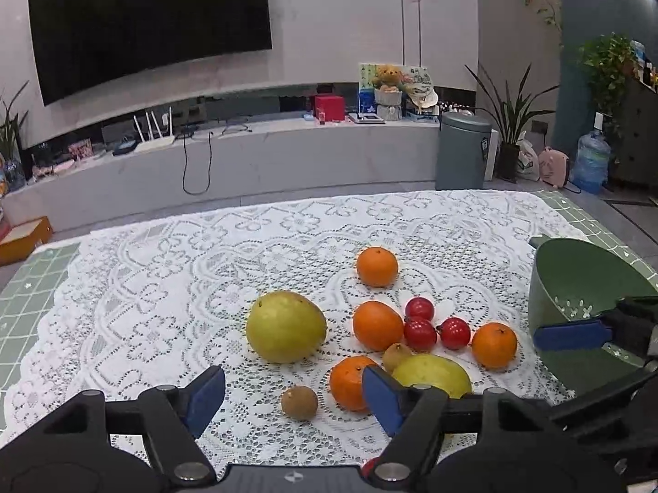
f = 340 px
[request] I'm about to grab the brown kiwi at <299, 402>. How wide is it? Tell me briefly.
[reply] I'd estimate 0.029 m.
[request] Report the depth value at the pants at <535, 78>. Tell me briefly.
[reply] The camera can't see the pants from here.
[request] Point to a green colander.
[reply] <580, 306>
